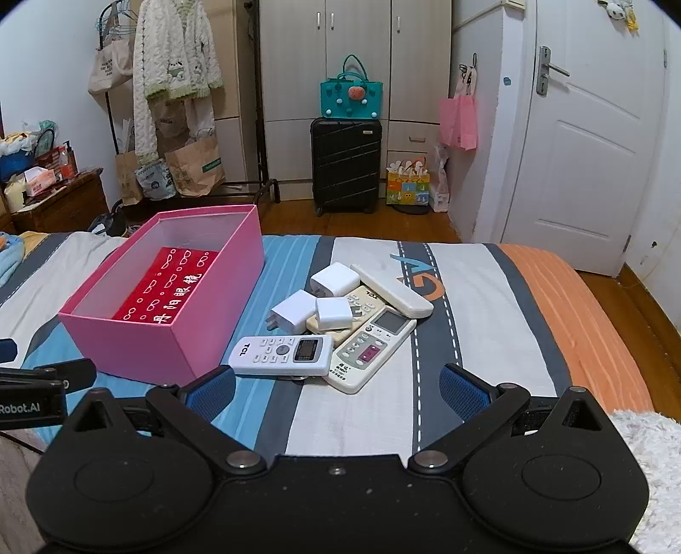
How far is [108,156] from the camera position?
144.2 centimetres

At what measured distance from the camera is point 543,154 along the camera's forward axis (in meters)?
1.037

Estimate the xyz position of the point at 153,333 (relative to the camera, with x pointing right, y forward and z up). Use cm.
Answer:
(-17.7, 27.4, -3.4)

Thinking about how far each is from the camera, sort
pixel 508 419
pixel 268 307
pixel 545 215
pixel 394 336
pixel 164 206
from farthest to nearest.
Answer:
pixel 164 206 → pixel 545 215 → pixel 268 307 → pixel 394 336 → pixel 508 419

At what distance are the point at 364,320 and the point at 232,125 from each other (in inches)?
68.85

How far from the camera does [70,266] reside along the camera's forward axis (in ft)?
1.923

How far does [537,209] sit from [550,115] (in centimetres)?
44.0

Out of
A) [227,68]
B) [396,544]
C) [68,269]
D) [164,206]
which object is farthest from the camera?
[164,206]

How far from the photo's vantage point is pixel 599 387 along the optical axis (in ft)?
1.000

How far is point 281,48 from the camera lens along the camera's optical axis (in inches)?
50.51

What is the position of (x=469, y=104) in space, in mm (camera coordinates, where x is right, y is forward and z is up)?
(603, 1149, 871)

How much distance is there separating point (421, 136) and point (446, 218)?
0.506m

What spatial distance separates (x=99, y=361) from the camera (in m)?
0.328

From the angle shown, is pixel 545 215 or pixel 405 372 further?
pixel 545 215

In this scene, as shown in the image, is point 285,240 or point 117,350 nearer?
point 117,350

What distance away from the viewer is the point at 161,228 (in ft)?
1.697

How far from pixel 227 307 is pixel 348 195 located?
1405mm

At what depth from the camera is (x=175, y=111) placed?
1.474 m

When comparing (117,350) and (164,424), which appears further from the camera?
(117,350)

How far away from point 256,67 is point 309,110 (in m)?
0.430

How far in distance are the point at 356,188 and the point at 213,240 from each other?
1.254 metres

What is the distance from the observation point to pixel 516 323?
41.5 centimetres

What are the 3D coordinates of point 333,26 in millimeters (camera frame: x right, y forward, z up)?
(-7, 1212, 1413)
